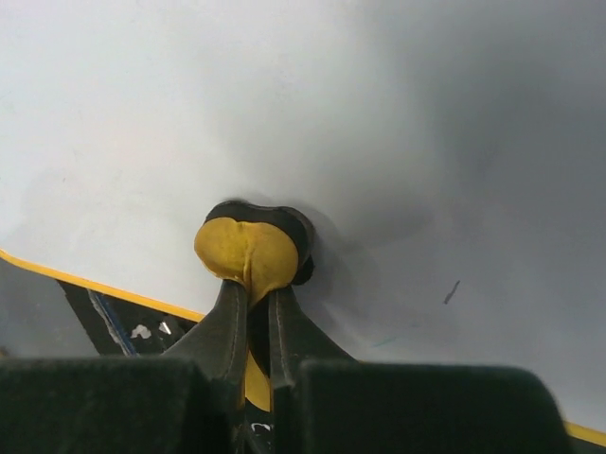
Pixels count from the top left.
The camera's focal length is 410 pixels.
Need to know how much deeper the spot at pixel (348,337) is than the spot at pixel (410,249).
2.3 cm.
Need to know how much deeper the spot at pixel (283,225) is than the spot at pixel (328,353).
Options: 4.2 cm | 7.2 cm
4.2 cm
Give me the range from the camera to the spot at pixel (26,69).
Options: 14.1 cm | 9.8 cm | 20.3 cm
14.1 cm
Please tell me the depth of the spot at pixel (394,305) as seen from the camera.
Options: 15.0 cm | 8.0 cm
15.0 cm
